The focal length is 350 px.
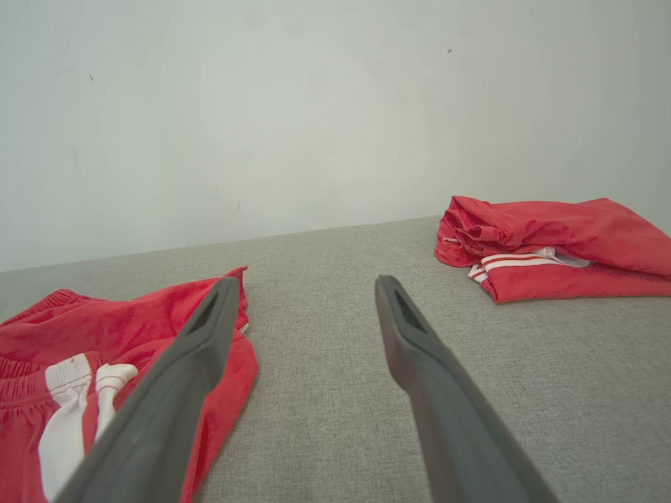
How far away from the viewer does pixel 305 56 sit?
0.551 metres

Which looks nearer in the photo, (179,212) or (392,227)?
(392,227)

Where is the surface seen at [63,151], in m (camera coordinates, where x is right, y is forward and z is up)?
(-0.481, 0.586, 0.178)

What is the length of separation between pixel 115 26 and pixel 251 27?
20.9 cm

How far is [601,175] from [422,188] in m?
0.321

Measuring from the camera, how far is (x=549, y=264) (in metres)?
0.298

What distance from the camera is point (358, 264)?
361 millimetres

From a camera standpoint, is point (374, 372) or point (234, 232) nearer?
point (374, 372)

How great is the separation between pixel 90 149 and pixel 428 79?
0.585 meters

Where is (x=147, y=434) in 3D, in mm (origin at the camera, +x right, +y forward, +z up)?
(-33, 57, -32)

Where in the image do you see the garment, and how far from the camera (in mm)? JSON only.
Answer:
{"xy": [25, 349], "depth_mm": 201}

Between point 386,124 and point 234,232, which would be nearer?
point 386,124

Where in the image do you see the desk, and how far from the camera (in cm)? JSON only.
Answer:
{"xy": [569, 383], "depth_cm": 21.3}

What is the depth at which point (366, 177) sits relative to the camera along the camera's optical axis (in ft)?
2.057

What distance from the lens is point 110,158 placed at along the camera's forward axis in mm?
596

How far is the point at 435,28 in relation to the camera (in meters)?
0.544

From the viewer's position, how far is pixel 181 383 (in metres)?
0.068

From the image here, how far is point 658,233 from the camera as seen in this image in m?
0.331
